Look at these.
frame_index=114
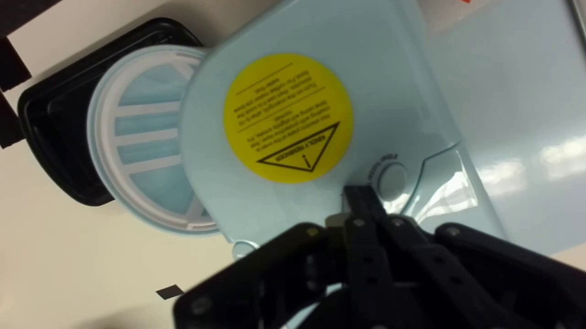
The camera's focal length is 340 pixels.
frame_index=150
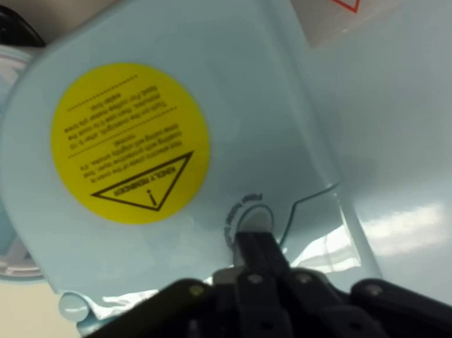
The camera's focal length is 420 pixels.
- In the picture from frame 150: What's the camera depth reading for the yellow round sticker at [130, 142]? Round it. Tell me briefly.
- About 7 inches from the camera.
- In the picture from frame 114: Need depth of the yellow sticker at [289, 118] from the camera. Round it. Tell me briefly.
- The depth is 7 inches.
